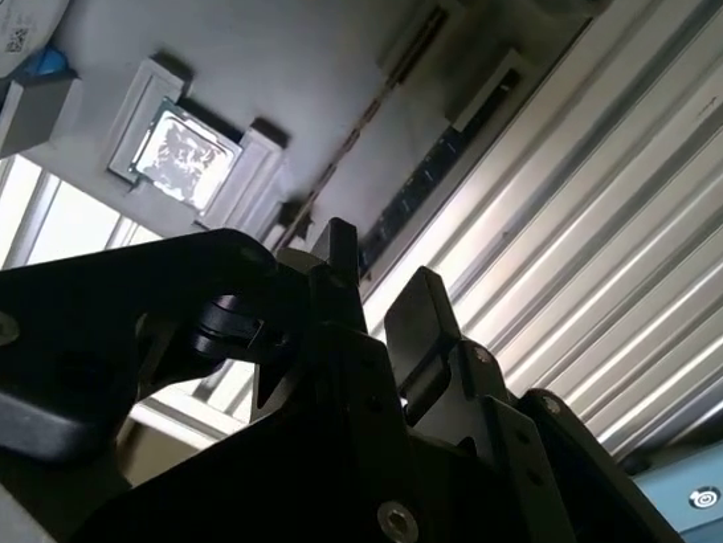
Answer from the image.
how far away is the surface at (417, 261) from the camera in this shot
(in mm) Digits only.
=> 266
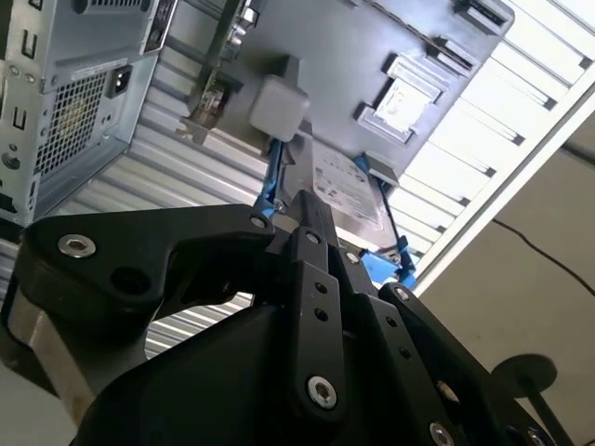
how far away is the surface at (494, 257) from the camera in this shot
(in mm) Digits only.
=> 1434
